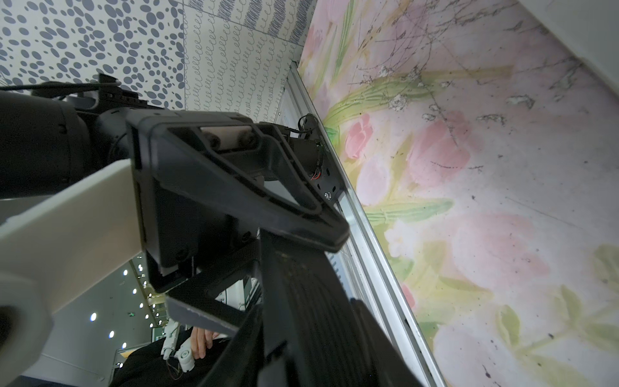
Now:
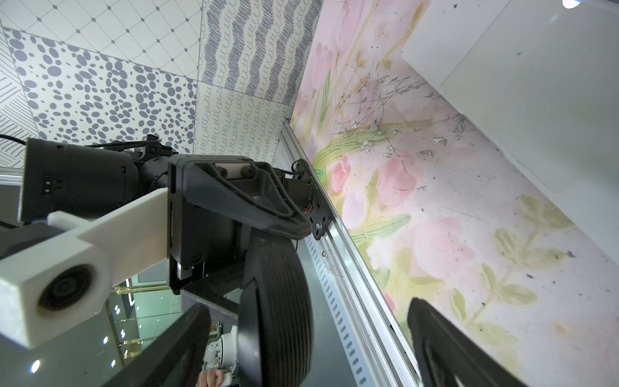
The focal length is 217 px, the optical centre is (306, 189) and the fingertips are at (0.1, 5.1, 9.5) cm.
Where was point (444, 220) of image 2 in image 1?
[506, 217]
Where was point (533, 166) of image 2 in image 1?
out of view
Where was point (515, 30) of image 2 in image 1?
out of view
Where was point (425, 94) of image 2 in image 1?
[506, 25]
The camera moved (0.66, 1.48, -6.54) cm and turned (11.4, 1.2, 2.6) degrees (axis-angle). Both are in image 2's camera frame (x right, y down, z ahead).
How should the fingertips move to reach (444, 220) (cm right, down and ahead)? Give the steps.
Match in image 1: (506, 217)
Lens distortion: small
Without the rotation = (506, 217) rotated by (-11.4, -1.2, -2.6) degrees = (508, 252)
Shift in x = 508 - 444 = 64 px
Pixels from centre = 508 - 306 = 202 px
Depth = (focal length · move right - pixels from centre · move ahead) / shift = (217 · 0.66 - 202 · (-6.54)) / 64 = (143.22 - (-1321.08)) / 64 = 1464.3 / 64 = 22.9 cm
Right of the camera ≈ 14.6 cm
Down from the camera ≈ 3.1 cm
Offset = (right, down, depth) - fingertips = (14.6, 3.1, 22.9) - (0.1, 5.1, 9.5) = (14.5, -2.0, 13.4) cm
Between the fingers? no
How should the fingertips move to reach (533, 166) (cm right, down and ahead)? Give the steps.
Match in image 1: out of view, so can't triangulate
Estimated depth ≈ 16.2 cm
Right of the camera = (x - centre x) · depth / focal length = (533 - 306) · 16.2 / 217 = 16.9 cm
Down from the camera = (y - centre y) · depth / focal length = (166 - 189) · 16.2 / 217 = -1.7 cm
Offset = (right, down, depth) - fingertips = (16.9, -1.7, 16.2) - (0.1, 5.1, 9.5) = (16.8, -6.8, 6.7) cm
Between the fingers? no
